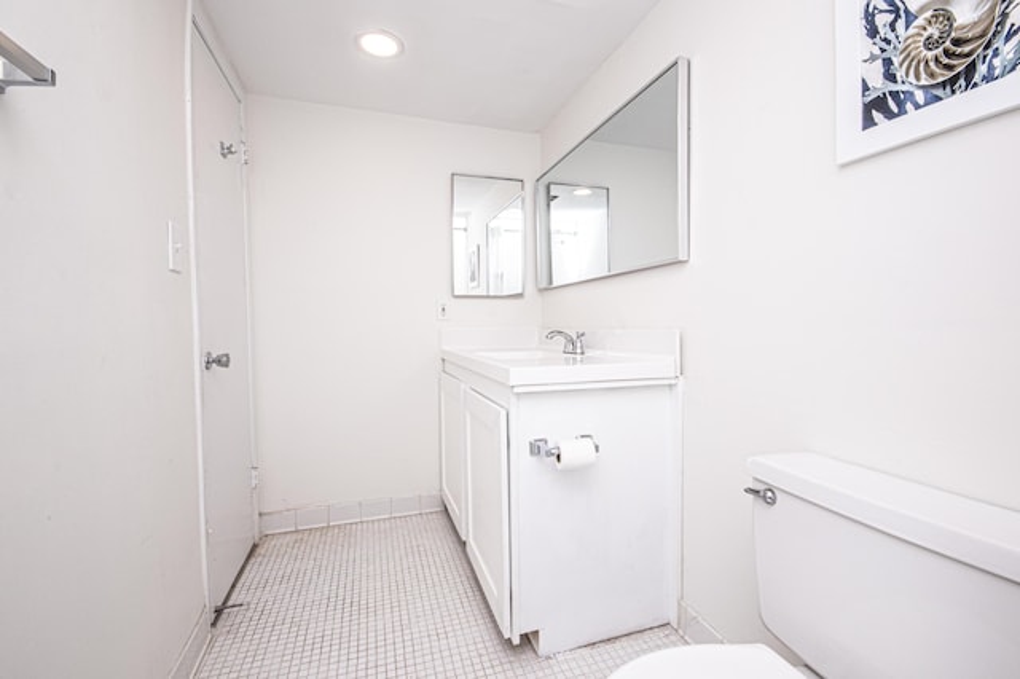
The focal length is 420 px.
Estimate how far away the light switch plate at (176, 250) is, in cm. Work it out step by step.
Edges: (174, 221), (175, 273)
Actual size ≈ 14.8 cm
Apparent size = √((175 - 174)² + (273 - 221)²) = 52 px
Distance = focal length × actual size / apparent size = 420 × 14.8 / 52 = 119.5 cm
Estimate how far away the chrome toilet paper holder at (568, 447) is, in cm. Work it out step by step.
Edges: (529, 452), (599, 447)
Actual size ≈ 20.3 cm
Apparent size = √((599 - 529)² + (452 - 447)²) = 70 px
Distance = focal length × actual size / apparent size = 420 × 20.3 / 70 = 121.8 cm
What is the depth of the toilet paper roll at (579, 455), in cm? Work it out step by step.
Edges: (557, 452), (598, 452)
Actual size ≈ 11.8 cm
Apparent size = 598 - 557 = 41 px
Distance = focal length × actual size / apparent size = 420 × 11.8 / 41 = 120.9 cm
